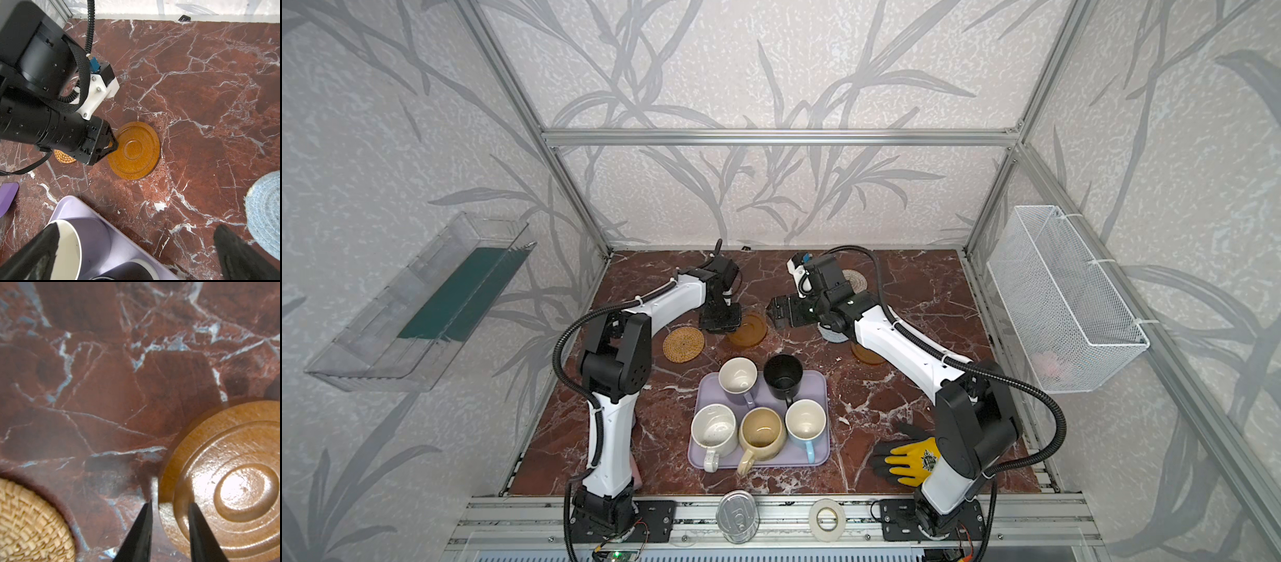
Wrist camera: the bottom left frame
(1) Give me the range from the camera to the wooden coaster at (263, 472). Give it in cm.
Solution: About 8.0 cm from the camera.
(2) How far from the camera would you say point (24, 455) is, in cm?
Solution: 10.3 cm or so.
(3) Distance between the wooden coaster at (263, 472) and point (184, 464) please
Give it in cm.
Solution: Estimated: 4.7 cm.
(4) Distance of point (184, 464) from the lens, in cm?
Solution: Close to 8.2 cm.
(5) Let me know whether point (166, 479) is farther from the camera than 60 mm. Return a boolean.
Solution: True
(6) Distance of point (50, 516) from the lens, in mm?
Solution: Roughly 107 mm from the viewpoint.
